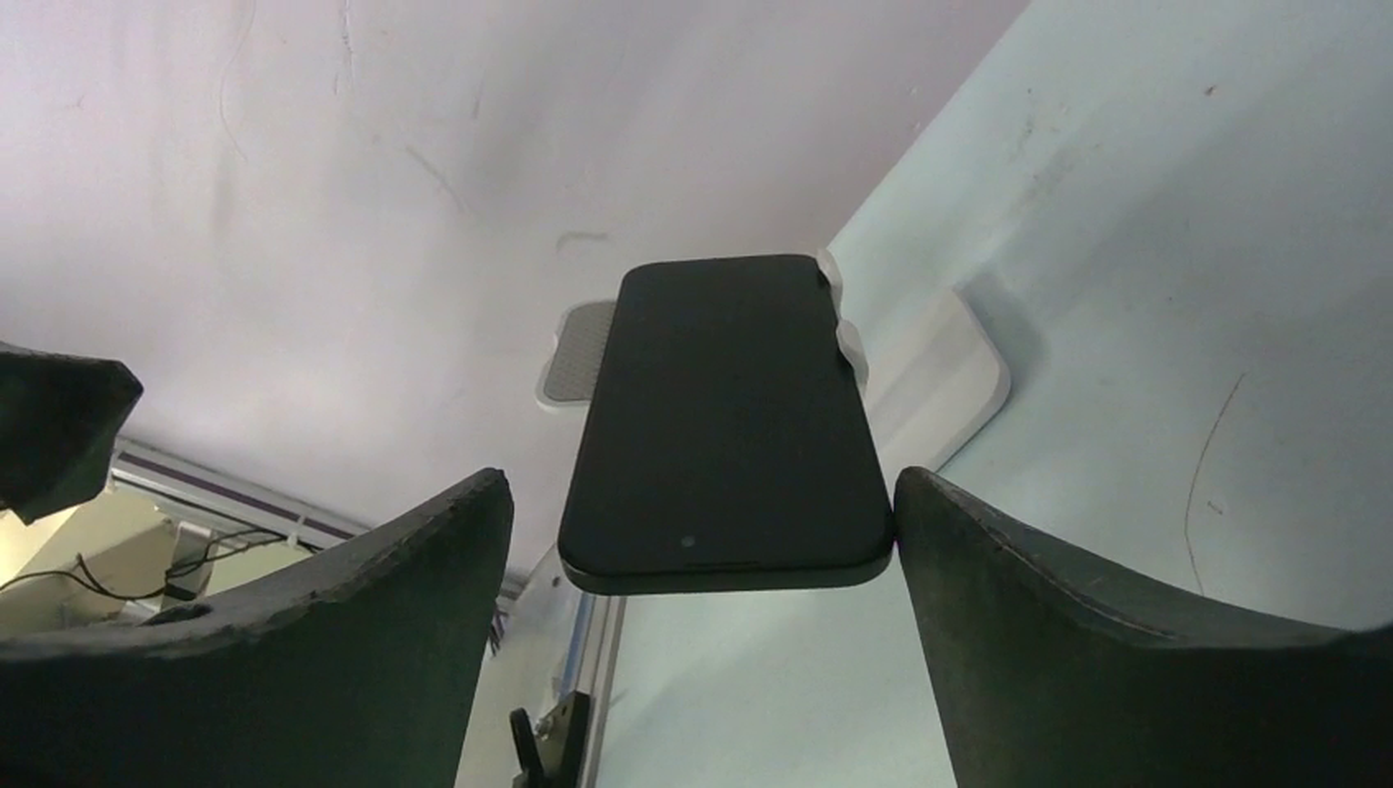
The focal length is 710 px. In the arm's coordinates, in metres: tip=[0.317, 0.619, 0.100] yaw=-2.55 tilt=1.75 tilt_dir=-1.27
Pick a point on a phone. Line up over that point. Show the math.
Phone: pixel (728, 499)
Spot straight below the gripper: (702, 481)
Error right in the picture ≈ 0.002 m
Error up in the picture ≈ -0.005 m
Picture right, in the arm's axes = (cos(yaw), sin(yaw)) = (cos(-2.55), sin(-2.55)) = (-0.830, -0.558)
Picture up, in the arm's axes = (-sin(yaw), cos(yaw)) = (0.558, -0.830)
Move = error right × picture right + error up × picture up = 0.002 × (-0.830, -0.558) + (-0.005) × (0.558, -0.830) = (-0.004, 0.003) m
New position = tip + move = (0.317, 0.619) + (-0.004, 0.003) = (0.313, 0.622) m
Distance to move = √((-0.004)² + 0.003²) = 0.005 m
Lined up already (within 0.02 m)? 0.005 < 0.02, so yes
